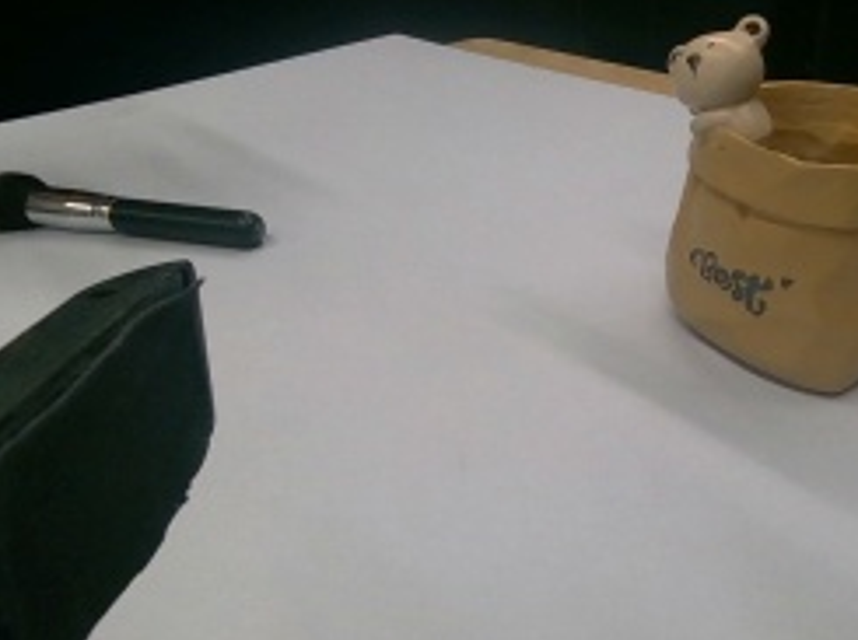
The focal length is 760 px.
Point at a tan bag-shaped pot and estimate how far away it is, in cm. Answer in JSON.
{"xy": [807, 246], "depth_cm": 21.4}
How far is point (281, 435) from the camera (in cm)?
23.4
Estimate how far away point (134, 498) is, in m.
0.071
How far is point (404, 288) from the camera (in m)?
0.309
